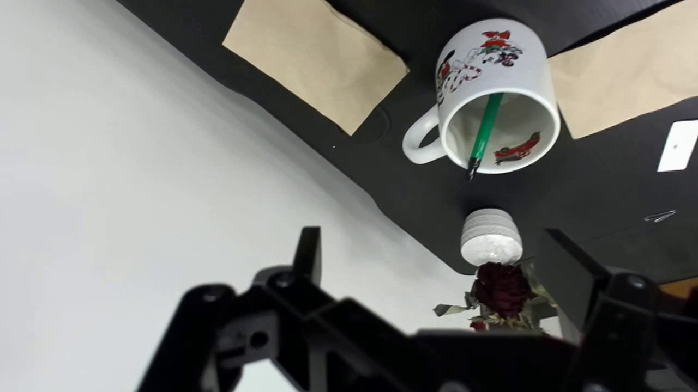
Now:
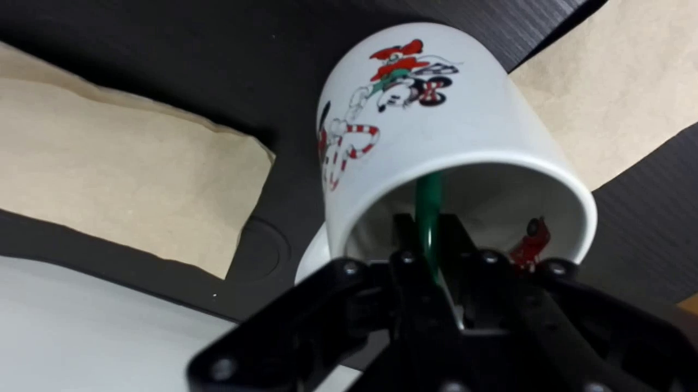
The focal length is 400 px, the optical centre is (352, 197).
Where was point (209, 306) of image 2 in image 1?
[327, 153]
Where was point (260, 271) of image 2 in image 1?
[367, 139]
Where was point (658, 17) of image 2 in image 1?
[638, 46]
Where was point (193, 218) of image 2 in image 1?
[349, 94]
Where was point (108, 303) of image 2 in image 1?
[248, 141]
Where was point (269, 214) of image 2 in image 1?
[387, 104]
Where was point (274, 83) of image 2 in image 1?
[421, 30]
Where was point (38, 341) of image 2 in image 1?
[211, 151]
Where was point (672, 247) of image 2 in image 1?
[618, 193]
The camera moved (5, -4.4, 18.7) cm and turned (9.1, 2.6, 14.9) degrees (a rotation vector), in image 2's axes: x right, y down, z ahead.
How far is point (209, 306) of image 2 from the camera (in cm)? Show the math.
In image 1: (327, 153)
Lens distortion: small
Without the rotation = (327, 153) rotated by (-9.1, -2.6, -14.9) degrees = (307, 226)
Shift in x = 307 - 209 = 98 px
Pixels from centre = 307 - 352 = -45 px
Depth = (focal length * move right - pixels from centre * move ahead) / shift = (400 * 5 - (-45) * 18.7) / 98 = (2000 - (-841.5)) / 98 = 2841.5 / 98 = 29.0 cm
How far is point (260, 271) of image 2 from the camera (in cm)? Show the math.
In image 1: (367, 139)
Lens distortion: small
Without the rotation = (367, 139) rotated by (-9.1, -2.6, -14.9) degrees = (342, 203)
Shift in x = 342 - 260 = 82 px
Pixels from centre = 342 - 352 = -10 px
Depth = (focal length * move right - pixels from centre * move ahead) / shift = (400 * 5 - (-10) * 18.7) / 82 = (2000 - (-187)) / 82 = 2187 / 82 = 26.7 cm
